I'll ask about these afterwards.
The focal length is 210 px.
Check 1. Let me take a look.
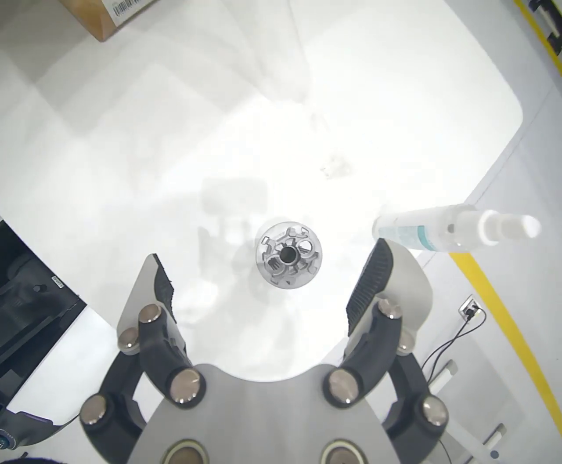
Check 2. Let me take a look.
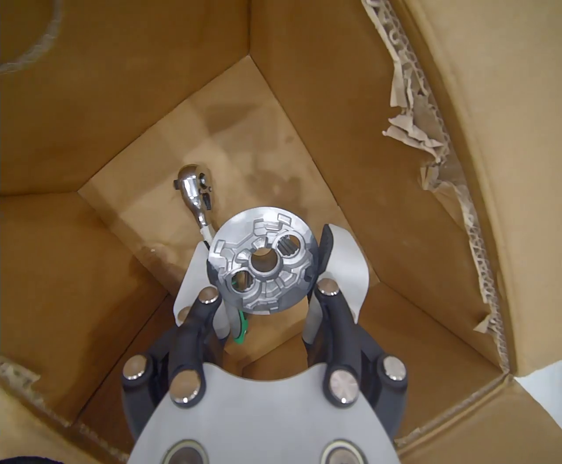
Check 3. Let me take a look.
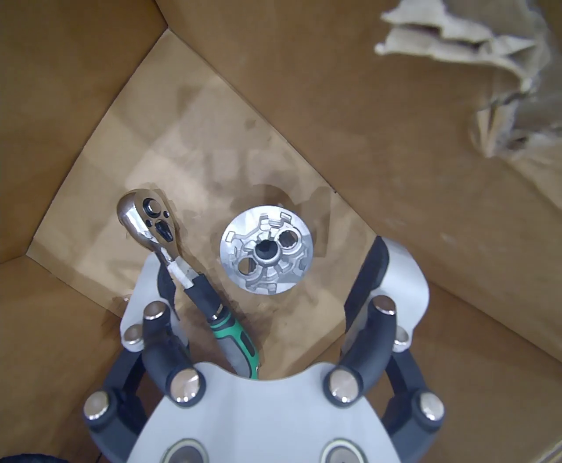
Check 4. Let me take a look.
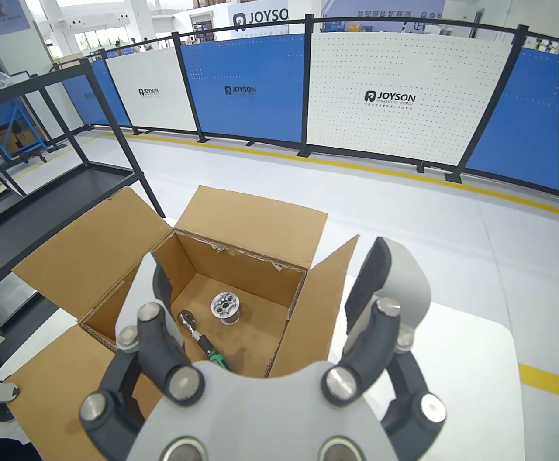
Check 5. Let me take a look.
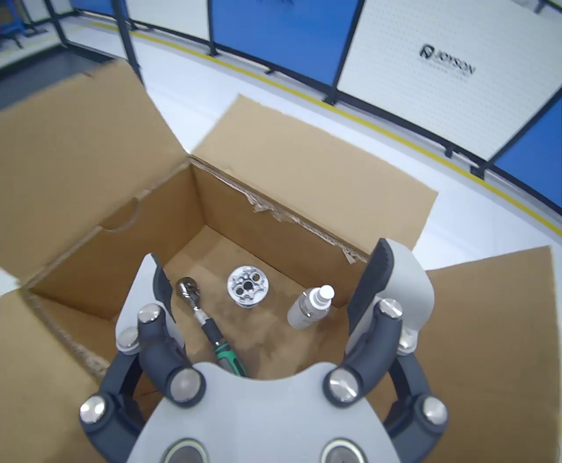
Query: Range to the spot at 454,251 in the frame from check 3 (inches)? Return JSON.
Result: {"estimate_in": 4.3}
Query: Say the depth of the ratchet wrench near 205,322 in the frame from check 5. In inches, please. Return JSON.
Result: {"estimate_in": 11.9}
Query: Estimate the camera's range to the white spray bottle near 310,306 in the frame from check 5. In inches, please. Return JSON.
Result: {"estimate_in": 9.6}
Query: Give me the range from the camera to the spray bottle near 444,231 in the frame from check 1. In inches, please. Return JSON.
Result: {"estimate_in": 6.4}
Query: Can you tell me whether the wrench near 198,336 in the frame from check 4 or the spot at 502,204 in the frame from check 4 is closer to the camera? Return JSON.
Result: {"estimate": "wrench near 198,336 in the frame from check 4"}
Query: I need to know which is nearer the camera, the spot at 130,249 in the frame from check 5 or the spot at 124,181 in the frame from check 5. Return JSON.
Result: {"estimate": "spot at 124,181 in the frame from check 5"}
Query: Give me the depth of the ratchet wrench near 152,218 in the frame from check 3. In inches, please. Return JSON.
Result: {"estimate_in": 5.7}
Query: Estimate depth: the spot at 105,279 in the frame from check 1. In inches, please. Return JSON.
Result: {"estimate_in": 8.5}
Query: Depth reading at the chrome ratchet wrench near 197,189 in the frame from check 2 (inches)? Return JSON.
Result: {"estimate_in": 7.4}
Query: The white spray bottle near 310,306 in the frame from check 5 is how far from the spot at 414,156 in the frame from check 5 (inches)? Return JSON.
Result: {"estimate_in": 76.9}
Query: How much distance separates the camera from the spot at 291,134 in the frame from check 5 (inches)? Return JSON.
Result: {"estimate_in": 10.9}
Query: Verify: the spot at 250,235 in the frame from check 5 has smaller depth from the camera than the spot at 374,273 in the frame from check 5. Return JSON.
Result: {"estimate": false}
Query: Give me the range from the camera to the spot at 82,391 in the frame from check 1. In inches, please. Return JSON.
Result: {"estimate_in": 21.6}
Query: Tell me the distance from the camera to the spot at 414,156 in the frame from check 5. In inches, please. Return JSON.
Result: {"estimate_in": 66.3}
